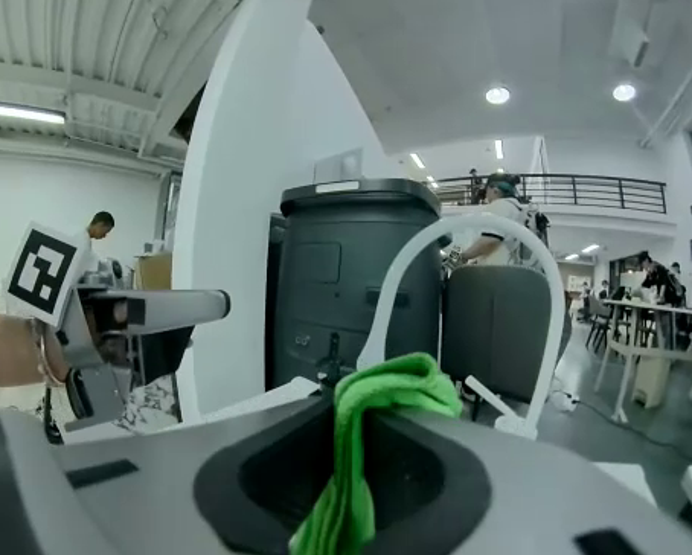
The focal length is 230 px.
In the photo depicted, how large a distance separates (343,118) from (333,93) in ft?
0.97

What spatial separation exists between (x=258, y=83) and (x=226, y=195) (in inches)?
16.39

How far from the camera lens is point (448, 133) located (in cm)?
509.3

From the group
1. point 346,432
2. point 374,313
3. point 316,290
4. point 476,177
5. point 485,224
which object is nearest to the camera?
point 346,432

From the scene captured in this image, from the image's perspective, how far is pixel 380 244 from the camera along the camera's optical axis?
2.045ft

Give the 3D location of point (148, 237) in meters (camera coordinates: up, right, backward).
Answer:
(0.598, -2.781, -2.675)

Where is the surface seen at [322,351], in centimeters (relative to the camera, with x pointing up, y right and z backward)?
(-22.3, -7.2, -67.2)

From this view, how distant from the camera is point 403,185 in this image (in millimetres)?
563

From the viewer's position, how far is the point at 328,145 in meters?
2.17

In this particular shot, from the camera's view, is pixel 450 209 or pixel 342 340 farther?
pixel 450 209

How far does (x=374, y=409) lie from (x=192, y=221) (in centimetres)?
64.1

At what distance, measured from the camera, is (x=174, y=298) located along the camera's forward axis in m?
0.15

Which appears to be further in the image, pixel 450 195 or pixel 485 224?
pixel 450 195

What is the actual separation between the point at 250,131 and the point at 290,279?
488 mm

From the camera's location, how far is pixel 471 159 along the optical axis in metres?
5.18

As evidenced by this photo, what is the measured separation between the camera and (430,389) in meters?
0.09

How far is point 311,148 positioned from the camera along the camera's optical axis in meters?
1.99

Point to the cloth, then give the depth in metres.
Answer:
[355, 464], 0.088 metres
